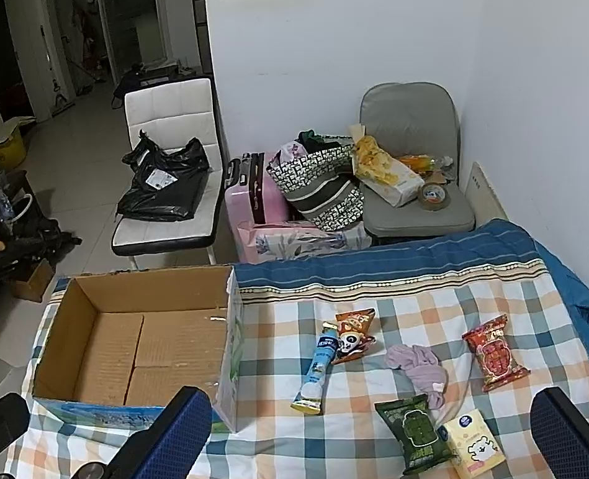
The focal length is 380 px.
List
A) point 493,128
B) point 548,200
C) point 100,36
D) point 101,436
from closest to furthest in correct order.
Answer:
1. point 101,436
2. point 548,200
3. point 493,128
4. point 100,36

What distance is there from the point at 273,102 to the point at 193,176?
43.6 centimetres

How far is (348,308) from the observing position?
26.72 inches

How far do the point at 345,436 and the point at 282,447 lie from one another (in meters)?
0.096

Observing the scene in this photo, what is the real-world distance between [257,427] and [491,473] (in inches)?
14.40

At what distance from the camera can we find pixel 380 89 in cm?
138.9

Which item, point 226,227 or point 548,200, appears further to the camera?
point 226,227

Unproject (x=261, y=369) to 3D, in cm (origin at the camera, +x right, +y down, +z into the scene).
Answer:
(-5.9, 21.2, 60.7)

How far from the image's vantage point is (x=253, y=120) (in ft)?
5.096

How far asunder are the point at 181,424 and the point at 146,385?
23.38 inches

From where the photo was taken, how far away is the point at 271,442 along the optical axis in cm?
50.8

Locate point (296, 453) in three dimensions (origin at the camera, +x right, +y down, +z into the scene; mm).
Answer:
(-8, 305, 494)

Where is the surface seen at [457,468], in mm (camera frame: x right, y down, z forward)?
(220, 326, 436)

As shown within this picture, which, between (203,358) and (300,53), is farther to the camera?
(300,53)

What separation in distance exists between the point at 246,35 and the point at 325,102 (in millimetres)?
421

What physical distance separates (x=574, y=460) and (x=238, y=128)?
5.377ft

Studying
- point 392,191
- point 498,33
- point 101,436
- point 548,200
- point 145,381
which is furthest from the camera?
point 392,191

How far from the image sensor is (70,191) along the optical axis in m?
2.629

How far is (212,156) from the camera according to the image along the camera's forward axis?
1592mm

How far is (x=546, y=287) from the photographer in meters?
0.618

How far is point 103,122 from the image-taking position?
139.03 inches

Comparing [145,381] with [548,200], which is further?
[548,200]

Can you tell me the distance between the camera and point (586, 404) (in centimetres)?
45.7
